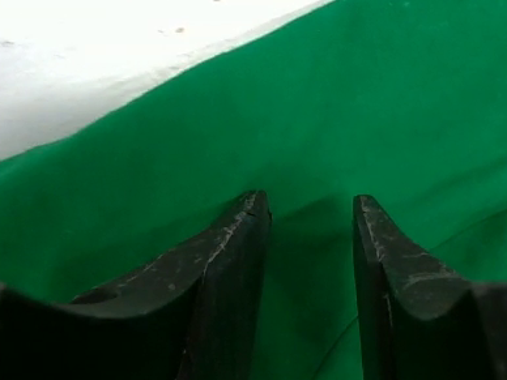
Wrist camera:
Input: If the gripper is at the image centre, which way, left or right, must it move in the image to reach the green cloth @ column 473, row 92?
Output: right
Input: Which way should the camera pan to push the green cloth @ column 473, row 92 out of the frame as quickly as possible: left or right?
Output: left
